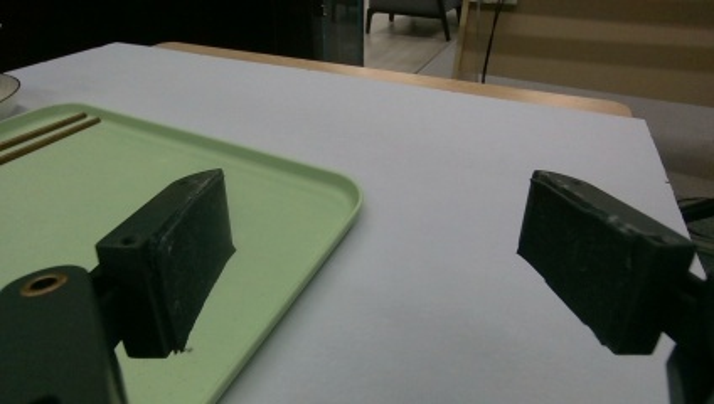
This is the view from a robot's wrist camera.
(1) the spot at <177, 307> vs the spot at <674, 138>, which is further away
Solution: spot at <674, 138>
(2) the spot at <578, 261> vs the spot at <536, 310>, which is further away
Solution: spot at <536, 310>
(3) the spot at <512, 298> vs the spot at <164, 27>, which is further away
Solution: spot at <164, 27>
